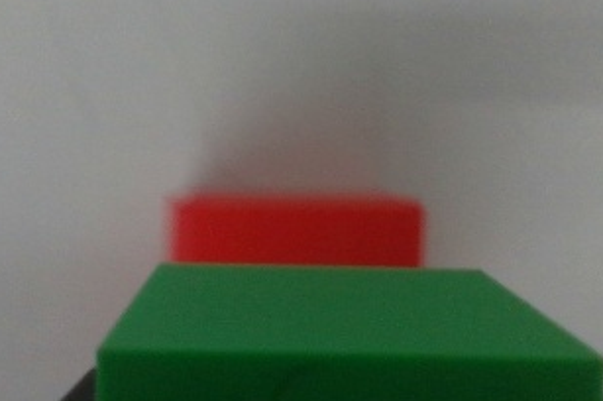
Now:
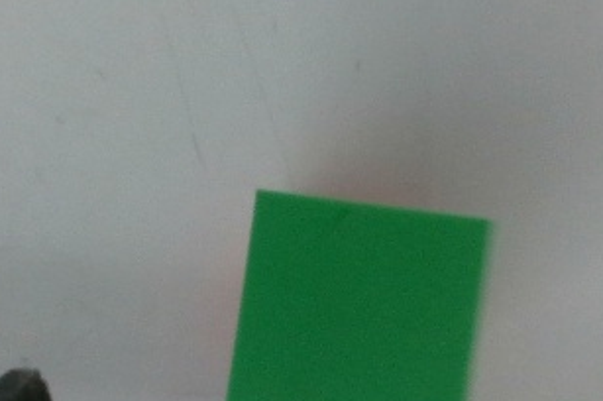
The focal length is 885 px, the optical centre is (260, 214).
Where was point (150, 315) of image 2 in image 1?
[68, 313]
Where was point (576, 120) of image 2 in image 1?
[573, 41]
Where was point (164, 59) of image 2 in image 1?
out of view
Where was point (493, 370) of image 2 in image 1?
hidden
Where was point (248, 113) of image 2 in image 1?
[170, 55]
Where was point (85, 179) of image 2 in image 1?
out of view
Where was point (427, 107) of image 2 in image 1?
[391, 34]
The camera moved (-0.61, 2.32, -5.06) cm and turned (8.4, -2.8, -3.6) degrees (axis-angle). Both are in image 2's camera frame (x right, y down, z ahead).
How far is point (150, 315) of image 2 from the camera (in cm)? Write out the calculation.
Same point in image 1: (68, 313)
Lens distortion: small
With the camera's turn undone = (68, 313) rotated by (-8.4, 2.8, 3.6) degrees = (98, 435)
Shift in y = 435 - 315 = 120 px
Pixels from centre = 435 - 214 = 221 px
Depth = (focal length · move down - pixels from centre · move ahead) / shift = (885 · 2.32 - 221 · (-5.06)) / 120 = (2053.2 - (-1118.26)) / 120 = 3171.46 / 120 = 26.4 cm
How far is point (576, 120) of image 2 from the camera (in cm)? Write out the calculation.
Same point in image 1: (573, 41)
Lens distortion: small
With the camera's turn undone = (573, 41) rotated by (-8.4, 2.8, 3.6) degrees = (623, 192)
Shift in y = 192 - 120 = 72 px
Pixels from centre = 192 - 214 = -22 px
Depth = (focal length · move down - pixels from centre · move ahead) / shift = (885 · 2.32 - (-22) · (-5.06)) / 72 = (2053.2 - 111.32) / 72 = 1941.88 / 72 = 27.0 cm
